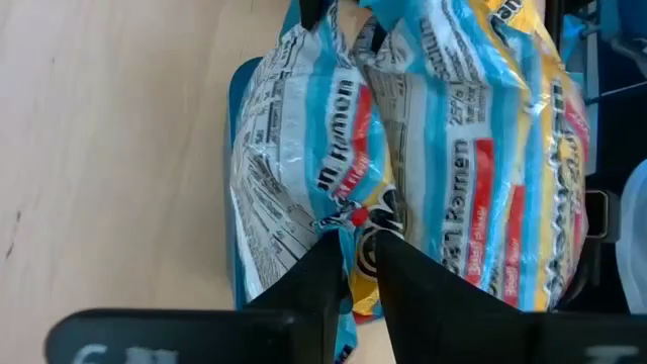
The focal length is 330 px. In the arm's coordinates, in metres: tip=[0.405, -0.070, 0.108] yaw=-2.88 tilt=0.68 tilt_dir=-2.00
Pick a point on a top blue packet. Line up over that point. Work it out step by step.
Top blue packet: at (485, 152)
Spot straight below the gripper: (262, 241)
Gap right in the picture ≈ 0.032 m
Gap up in the picture ≈ 0.028 m
Picture right, in the arm's axes = (cos(yaw), sin(yaw)) = (cos(-2.88), sin(-2.88)) = (-0.966, -0.259)
Picture up, in the arm's axes = (-sin(yaw), cos(yaw)) = (0.259, -0.966)
Move = gap right × picture right + gap up × picture up = 0.032 × (-0.966, -0.259) + 0.028 × (0.259, -0.966) = (-0.024, -0.035) m
New position = tip + move = (0.405, -0.070) + (-0.024, -0.035) = (0.381, -0.105) m
Distance to move = √((-0.024)² + (-0.035)²) = 0.042 m
Lined up before moving (within 0.02 m)? 0.042 ≥ 0.02, so no
